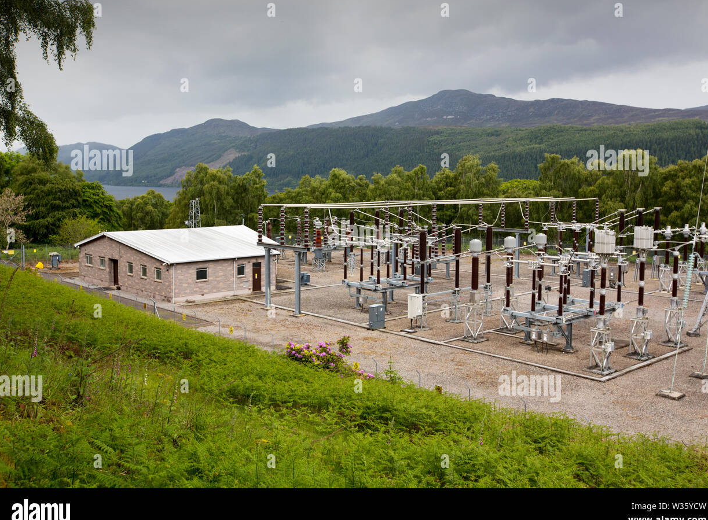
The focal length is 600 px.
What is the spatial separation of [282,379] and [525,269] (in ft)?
113

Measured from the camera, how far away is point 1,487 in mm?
6076

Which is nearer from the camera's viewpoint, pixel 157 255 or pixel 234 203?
pixel 157 255

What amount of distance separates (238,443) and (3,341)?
561 centimetres

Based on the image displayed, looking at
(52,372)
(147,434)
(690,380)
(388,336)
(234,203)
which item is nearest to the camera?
(147,434)

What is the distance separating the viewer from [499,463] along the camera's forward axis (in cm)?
914

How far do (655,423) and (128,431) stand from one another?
43.6 feet

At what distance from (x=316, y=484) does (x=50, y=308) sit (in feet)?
52.9

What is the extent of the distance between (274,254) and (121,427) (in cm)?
2736

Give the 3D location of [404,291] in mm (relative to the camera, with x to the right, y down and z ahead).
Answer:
(3082, 1925, 36404)

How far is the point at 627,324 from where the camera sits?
2709 centimetres

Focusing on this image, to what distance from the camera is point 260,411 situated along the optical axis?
12.4 metres

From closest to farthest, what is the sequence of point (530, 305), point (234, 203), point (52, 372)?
point (52, 372) < point (530, 305) < point (234, 203)

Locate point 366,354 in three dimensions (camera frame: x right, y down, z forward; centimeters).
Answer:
(48, 352, 2243)

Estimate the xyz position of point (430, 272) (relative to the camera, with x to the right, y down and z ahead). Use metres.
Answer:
(4.77, 0.79, 37.58)

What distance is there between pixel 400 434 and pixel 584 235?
48.3 meters

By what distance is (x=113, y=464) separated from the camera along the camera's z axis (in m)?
7.42

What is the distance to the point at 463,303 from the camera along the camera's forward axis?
102 feet

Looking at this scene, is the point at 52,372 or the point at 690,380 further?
the point at 690,380

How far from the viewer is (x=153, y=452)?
26.2 feet

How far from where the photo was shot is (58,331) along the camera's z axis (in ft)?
51.9

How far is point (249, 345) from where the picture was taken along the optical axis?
777 inches
